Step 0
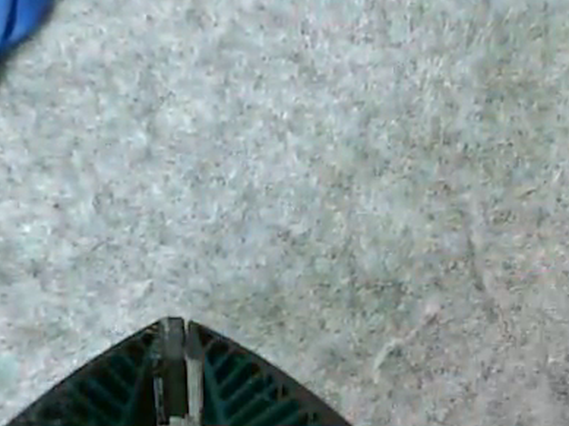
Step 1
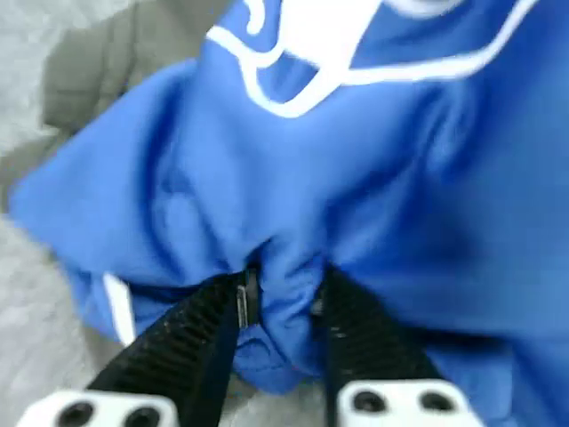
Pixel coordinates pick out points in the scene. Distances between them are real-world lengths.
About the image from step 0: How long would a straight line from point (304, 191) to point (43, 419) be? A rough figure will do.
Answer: Straight line: 3 inches.
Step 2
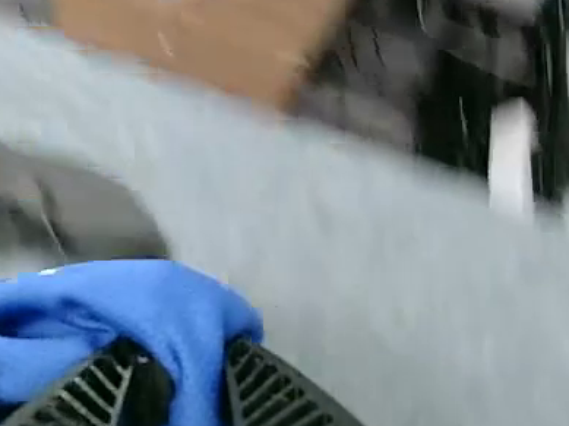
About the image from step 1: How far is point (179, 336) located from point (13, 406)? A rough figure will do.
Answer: I'd say 3 inches.
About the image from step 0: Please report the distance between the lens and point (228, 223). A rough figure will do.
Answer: About 6 inches.
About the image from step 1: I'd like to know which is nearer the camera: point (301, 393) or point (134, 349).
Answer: Point (134, 349), by the look of it.
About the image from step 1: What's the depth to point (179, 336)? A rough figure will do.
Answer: 4 inches from the camera.
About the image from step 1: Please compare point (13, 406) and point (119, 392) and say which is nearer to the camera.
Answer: point (119, 392)
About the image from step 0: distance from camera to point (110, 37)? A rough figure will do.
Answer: It's 5 inches away.
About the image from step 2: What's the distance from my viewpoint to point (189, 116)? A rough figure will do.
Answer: Approximately 19 inches.
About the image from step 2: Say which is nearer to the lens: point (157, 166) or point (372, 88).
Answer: Point (157, 166), I think.
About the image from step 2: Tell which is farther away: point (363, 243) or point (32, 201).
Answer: Point (363, 243) is the farther one.
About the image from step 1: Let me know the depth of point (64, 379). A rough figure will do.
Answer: I'd estimate 5 inches.
